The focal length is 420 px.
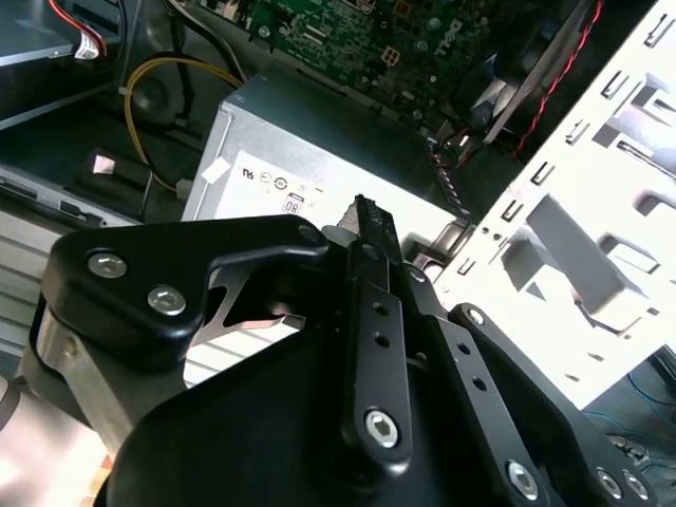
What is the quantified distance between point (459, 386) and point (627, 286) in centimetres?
23.7

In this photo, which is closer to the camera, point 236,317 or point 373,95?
point 236,317

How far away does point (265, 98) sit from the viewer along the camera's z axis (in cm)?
22.6

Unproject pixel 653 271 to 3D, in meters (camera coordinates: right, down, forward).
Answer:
(0.307, 0.021, 0.401)

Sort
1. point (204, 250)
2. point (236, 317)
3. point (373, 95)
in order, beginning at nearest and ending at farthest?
point (204, 250) < point (236, 317) < point (373, 95)

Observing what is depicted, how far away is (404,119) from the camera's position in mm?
335

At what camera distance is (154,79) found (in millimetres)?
332

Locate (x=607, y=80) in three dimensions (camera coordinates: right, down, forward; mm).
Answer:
(111, -69, 169)

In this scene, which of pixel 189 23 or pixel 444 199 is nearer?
pixel 444 199

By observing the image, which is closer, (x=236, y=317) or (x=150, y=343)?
(x=150, y=343)

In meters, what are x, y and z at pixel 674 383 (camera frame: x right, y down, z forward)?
(0.851, 0.338, 1.043)

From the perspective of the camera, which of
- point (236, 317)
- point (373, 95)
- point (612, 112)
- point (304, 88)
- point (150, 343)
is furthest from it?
point (373, 95)

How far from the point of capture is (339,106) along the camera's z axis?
30.5cm

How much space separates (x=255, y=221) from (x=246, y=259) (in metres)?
0.016

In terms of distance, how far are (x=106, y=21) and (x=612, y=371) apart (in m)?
0.623

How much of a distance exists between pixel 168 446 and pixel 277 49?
0.319 metres

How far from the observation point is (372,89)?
323 millimetres

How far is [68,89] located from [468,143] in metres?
0.275

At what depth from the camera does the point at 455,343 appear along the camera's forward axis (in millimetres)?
95

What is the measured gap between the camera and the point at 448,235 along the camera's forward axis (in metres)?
0.225

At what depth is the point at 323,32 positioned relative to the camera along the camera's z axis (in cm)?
30.3

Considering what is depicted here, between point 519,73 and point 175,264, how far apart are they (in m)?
0.196

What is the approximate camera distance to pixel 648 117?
33.2cm
